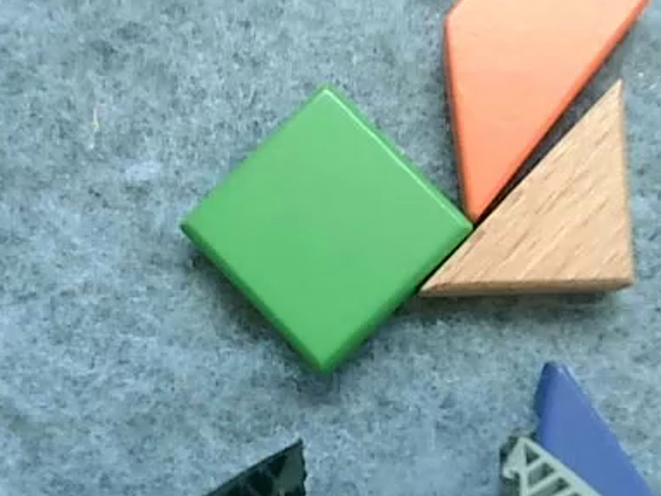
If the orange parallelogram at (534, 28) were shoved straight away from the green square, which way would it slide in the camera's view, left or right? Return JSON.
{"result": "right"}

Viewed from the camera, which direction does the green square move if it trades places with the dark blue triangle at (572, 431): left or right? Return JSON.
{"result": "right"}

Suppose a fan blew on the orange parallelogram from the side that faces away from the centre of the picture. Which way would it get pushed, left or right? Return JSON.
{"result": "left"}

